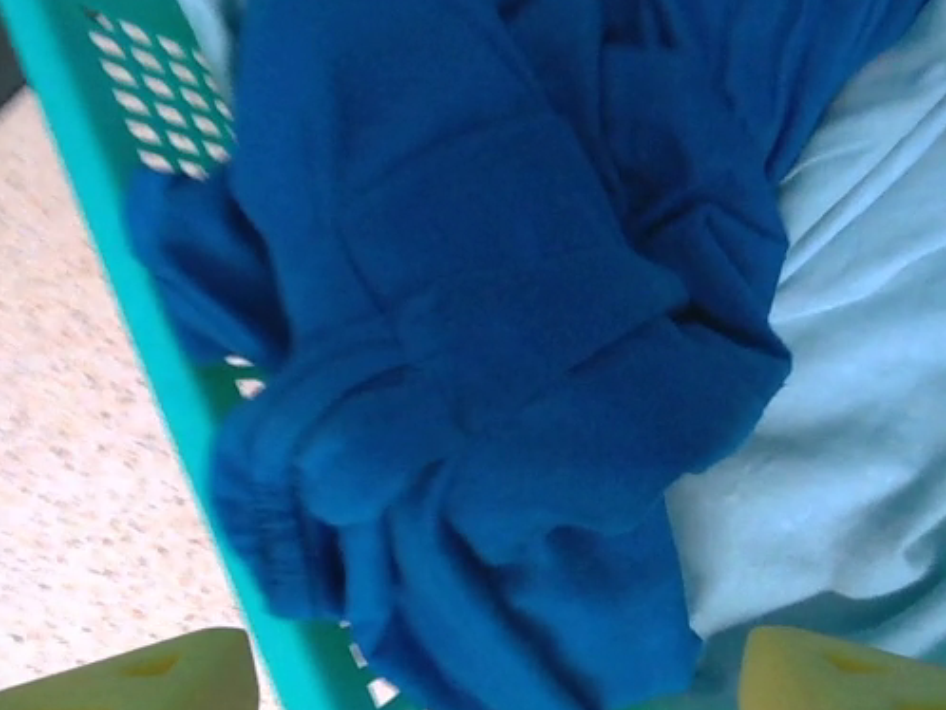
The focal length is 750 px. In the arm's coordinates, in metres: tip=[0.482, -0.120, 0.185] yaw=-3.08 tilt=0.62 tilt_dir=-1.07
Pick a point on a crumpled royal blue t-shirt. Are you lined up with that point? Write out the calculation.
Crumpled royal blue t-shirt: at (502, 344)
Where the gripper would land if it went straight down: (577, 592)
Error right in the image ~ -0.006 m
Error up in the image ~ 0.045 m
Image right, in the arm's axes = (cos(yaw), sin(yaw)) = (cos(-3.08), sin(-3.08)) = (-0.998, -0.062)
Image up, in the arm's axes = (-sin(yaw), cos(yaw)) = (0.062, -0.998)
Move = error right * image right + error up * image up = -0.006 * (-0.998, -0.062) + 0.045 * (0.062, -0.998) = (0.009, -0.045) m
Goal = tip + move = (0.482, -0.120) + (0.009, -0.045) = (0.491, -0.165) m
Distance to move = sqrt(0.009**2 + (-0.045)**2) = 0.046 m
Lined up (within 0.02 m)? 0.046 >= 0.02, so no
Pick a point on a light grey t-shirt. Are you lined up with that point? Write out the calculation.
Light grey t-shirt: at (939, 344)
Where the gripper would land if it went straight down: (577, 592)
Error right in the image ~ 0.076 m
Error up in the image ~ 0.050 m
Image right, in the arm's axes = (cos(yaw), sin(yaw)) = (cos(-3.08), sin(-3.08)) = (-0.998, -0.062)
Image up, in the arm's axes = (-sin(yaw), cos(yaw)) = (0.062, -0.998)
Move = error right * image right + error up * image up = 0.076 * (-0.998, -0.062) + 0.050 * (0.062, -0.998) = (-0.073, -0.055) m
Goal = tip + move = (0.482, -0.120) + (-0.073, -0.055) = (0.409, -0.175) m
Distance to move = sqrt((-0.073)**2 + (-0.055)**2) = 0.091 m
Lined up (within 0.02 m)? 0.091 >= 0.02, so no
